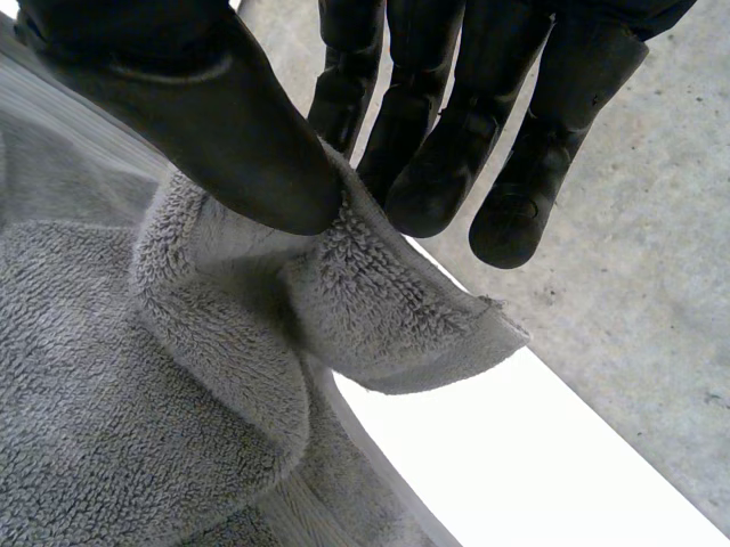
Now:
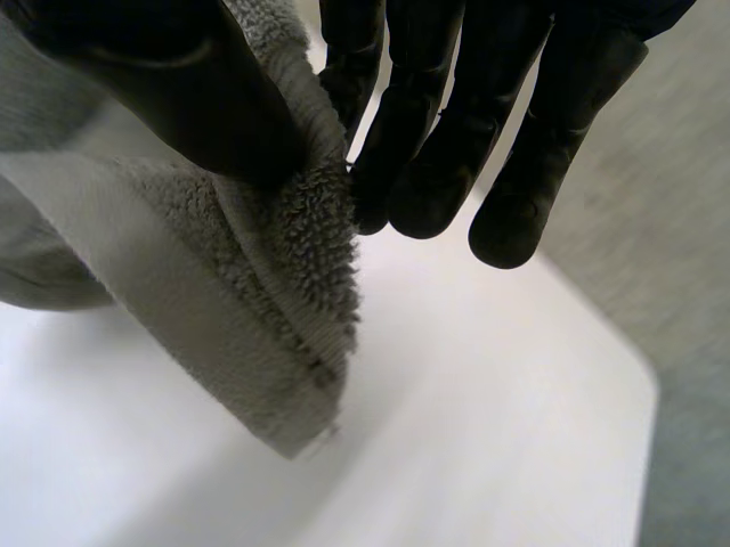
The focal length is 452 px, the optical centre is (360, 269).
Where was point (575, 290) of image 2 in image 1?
[698, 509]
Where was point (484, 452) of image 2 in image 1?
out of view
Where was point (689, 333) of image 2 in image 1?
out of view
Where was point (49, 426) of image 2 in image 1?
out of view
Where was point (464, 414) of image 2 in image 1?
out of view
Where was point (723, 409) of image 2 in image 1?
out of view
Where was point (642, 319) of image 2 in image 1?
out of view
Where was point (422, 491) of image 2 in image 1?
out of view
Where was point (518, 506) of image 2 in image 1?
out of view
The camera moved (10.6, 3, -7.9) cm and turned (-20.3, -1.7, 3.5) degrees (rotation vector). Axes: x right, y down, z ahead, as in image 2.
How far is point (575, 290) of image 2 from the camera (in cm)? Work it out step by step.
Same point in image 1: (698, 509)
Lens distortion: small
With the camera's turn undone = (698, 509) rotated by (20.3, 1.7, -3.5) degrees = (691, 314)
Disparity in x = 691 - 575 = 116 px
Pixels from centre = 691 - 360 = 331 px
Depth = (focal length * move right - pixels from centre * move ahead) / disparity = (452 * 10.6 - 331 * (-7.9)) / 116 = (4791.2 - (-2614.9)) / 116 = 7406.1 / 116 = 63.8 cm
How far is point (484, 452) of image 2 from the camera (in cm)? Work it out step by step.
Same point in image 1: out of view, so can't triangulate
Depth: about 38.3 cm
